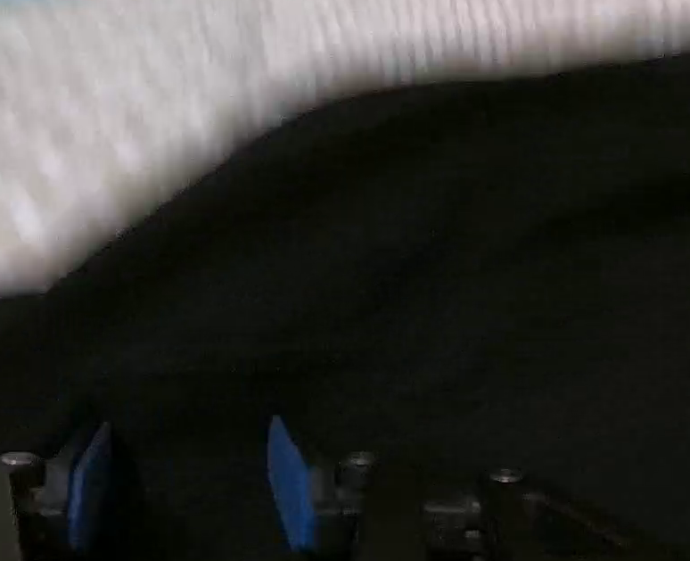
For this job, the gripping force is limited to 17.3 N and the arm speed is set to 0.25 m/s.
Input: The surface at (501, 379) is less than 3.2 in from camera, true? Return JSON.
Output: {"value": false}
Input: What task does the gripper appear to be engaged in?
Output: The gripper appears to be approaching or handling a piece of black fabric.
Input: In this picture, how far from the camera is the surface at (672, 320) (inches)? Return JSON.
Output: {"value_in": 5.3}
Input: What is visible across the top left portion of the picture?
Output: A pale, ribbed surface
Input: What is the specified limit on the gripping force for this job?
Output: The gripping force is limited to 17.3 N.
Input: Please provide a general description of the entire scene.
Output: A large expanse of black material, apparently fabric, fills most of the view. A pale, ribbed surface is visible along the top, somewhat blurred. Two gripper fingers with blue pads extend into the view from the bottom edge.
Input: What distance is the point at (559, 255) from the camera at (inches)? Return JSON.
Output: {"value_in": 5.9}
